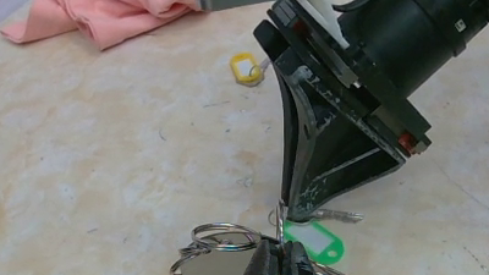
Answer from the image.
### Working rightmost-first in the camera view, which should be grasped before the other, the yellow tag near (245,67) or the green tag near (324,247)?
The green tag.

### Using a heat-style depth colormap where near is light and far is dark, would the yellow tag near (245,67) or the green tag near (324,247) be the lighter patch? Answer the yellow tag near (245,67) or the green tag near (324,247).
The green tag.

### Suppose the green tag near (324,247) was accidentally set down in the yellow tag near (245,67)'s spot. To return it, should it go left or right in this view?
Right.

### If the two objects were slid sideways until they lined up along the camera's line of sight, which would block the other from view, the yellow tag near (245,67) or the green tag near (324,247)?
The green tag.

